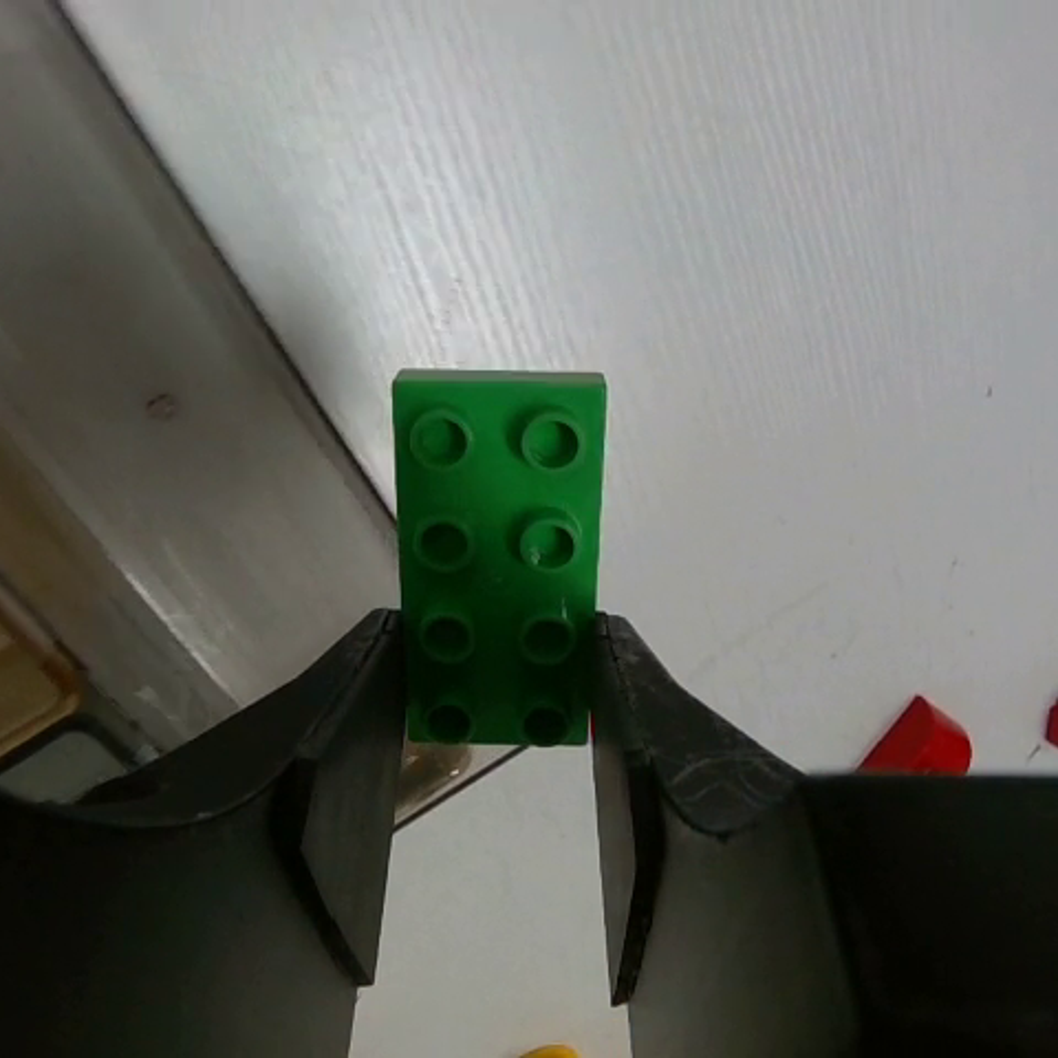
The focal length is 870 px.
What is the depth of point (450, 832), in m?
0.314
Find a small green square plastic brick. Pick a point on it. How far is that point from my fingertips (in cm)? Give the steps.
Where the fingertips would meet: pixel (498, 635), depth ≈ 14.9 cm
Small green square plastic brick: pixel (499, 450), depth ≈ 12.7 cm
Ahead = object depth - fingertip depth = 12.7 - 14.9 = -2.2 cm
Right of the fingertips ≈ 0.1 cm
Down from the fingertips ≈ -2.9 cm
Total distance = √(ahead² + right² + down²) = √((-2.2)² + 0.1² + (-2.9)²) = 3.6 cm
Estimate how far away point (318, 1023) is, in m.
0.089
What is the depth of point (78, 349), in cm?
22.2
